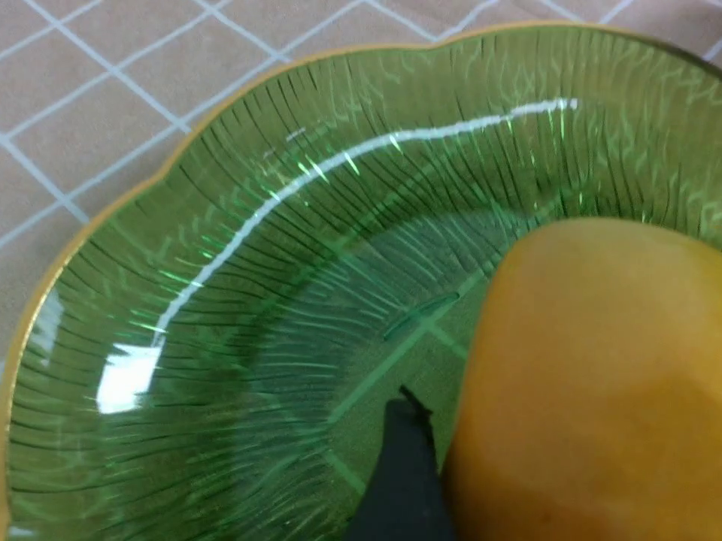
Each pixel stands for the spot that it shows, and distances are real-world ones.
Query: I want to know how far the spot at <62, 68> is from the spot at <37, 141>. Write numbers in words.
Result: four centimetres
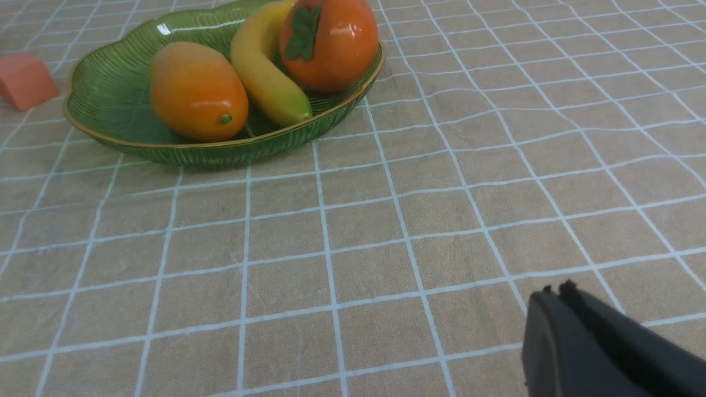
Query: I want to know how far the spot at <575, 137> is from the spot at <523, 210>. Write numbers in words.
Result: nine centimetres
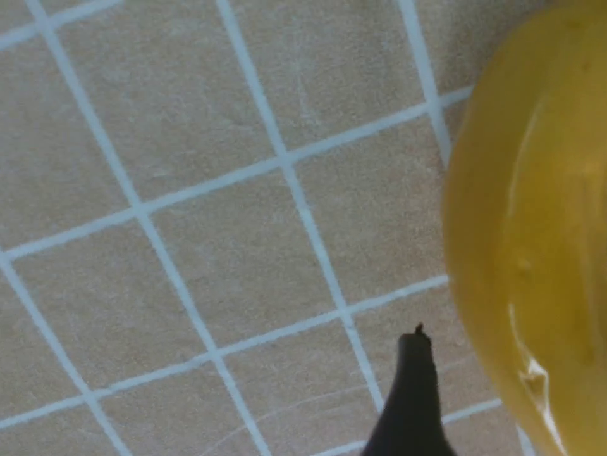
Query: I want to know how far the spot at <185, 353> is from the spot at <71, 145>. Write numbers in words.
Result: seven centimetres
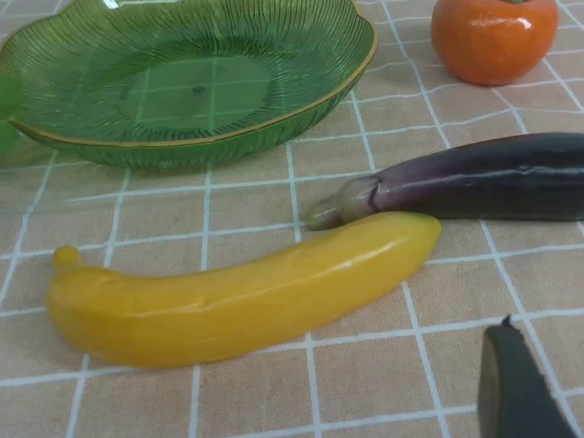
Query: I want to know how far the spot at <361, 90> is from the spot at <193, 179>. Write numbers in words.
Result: fourteen centimetres
